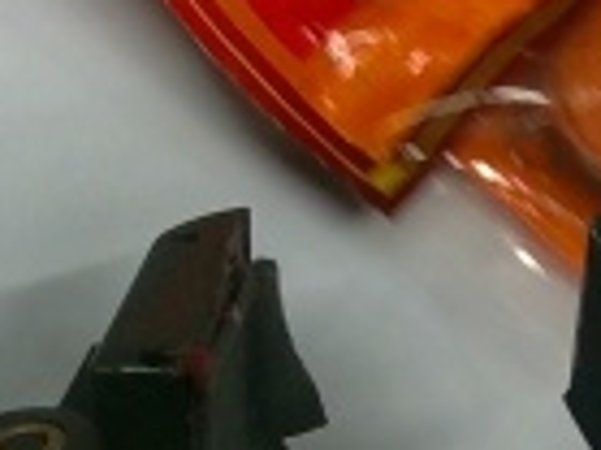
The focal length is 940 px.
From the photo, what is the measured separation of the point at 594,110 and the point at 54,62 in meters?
0.08

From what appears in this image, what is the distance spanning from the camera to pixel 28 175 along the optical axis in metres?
0.14

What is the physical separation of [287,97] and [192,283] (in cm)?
5.8

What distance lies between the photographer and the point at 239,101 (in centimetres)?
14.9

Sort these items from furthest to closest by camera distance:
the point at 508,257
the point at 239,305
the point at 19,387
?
the point at 508,257, the point at 19,387, the point at 239,305

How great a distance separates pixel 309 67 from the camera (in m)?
0.14

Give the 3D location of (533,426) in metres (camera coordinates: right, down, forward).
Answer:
(0.034, 0.029, 0.133)

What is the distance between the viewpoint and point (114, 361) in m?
0.07

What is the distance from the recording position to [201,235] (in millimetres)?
97

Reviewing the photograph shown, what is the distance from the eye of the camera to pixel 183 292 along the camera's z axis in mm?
85

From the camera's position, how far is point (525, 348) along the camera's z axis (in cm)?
13.9

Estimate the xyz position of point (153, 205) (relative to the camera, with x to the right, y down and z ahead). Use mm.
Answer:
(-21, -3, 139)

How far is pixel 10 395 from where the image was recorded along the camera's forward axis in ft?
0.40

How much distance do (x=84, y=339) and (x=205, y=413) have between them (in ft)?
0.19

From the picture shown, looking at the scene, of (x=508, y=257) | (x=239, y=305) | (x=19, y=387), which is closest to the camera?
(x=239, y=305)

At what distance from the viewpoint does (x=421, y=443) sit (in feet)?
0.42

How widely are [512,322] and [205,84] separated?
0.198 feet

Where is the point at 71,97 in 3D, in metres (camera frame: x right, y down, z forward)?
(-0.035, -0.019, 0.144)

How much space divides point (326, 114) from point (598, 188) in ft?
0.14

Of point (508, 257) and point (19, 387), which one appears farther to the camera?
point (508, 257)

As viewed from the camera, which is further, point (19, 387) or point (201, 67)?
point (201, 67)
